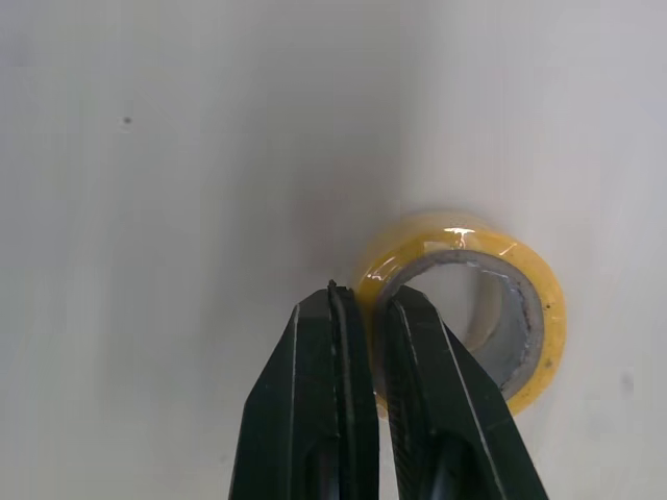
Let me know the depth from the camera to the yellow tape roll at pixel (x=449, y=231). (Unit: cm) ~8.7 cm.
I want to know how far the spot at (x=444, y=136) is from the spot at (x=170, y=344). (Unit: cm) ~8.2 cm.
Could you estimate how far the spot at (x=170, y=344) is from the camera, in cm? ~10.1 cm.
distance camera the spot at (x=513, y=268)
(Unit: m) ~0.087 m.
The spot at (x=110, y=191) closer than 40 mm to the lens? No.
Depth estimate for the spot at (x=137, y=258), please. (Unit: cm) ~9.9 cm.
